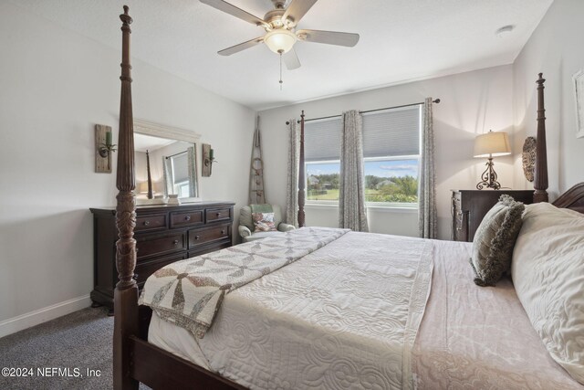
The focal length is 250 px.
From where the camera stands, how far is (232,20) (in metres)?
2.21

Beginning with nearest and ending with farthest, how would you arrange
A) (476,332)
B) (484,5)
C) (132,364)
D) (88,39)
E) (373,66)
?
1. (476,332)
2. (132,364)
3. (484,5)
4. (88,39)
5. (373,66)

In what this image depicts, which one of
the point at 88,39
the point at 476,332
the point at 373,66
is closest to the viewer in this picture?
the point at 476,332

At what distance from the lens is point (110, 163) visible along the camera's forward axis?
2.64 metres

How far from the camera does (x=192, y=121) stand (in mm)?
3568

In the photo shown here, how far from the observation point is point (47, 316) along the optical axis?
2.21 meters

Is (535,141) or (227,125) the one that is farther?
(227,125)

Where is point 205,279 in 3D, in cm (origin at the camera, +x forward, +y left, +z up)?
(113, 39, -39)

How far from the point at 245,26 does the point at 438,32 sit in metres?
1.85

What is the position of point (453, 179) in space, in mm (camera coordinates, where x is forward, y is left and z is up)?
(3287, -2128, 205)

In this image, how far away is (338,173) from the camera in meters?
4.13

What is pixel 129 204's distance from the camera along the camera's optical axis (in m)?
1.23

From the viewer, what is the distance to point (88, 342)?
1.88 m

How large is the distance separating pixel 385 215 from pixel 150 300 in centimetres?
327

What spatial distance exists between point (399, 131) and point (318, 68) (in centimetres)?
148

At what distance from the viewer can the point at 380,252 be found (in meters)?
1.74

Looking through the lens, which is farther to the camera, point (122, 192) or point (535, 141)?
point (535, 141)

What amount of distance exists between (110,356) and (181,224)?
137cm

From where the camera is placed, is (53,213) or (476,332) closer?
(476,332)

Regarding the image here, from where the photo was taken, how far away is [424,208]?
131 inches

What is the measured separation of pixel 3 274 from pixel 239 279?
225 cm

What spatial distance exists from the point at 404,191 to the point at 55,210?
4088 mm

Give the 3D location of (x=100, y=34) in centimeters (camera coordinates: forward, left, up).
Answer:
(245, 188, 158)
